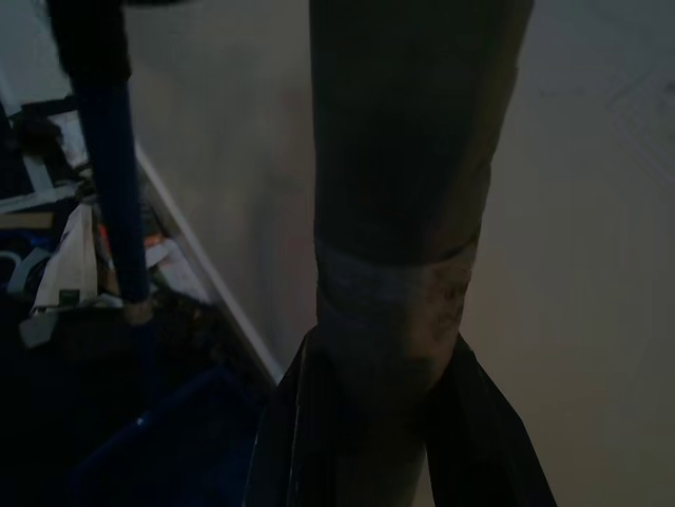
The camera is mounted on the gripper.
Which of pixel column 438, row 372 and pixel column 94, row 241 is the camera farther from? My answer is pixel column 94, row 241.
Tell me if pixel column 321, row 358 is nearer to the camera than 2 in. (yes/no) no
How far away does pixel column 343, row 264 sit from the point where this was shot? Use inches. It's 2.5 in away.
